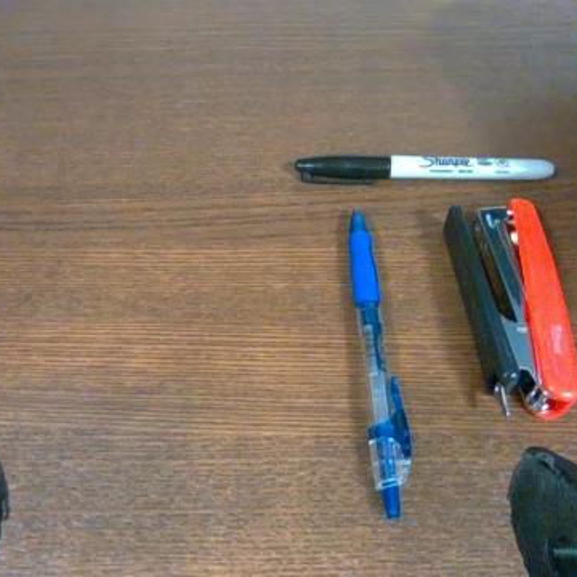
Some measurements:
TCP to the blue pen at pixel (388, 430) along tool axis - 3 inches
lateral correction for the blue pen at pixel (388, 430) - Right
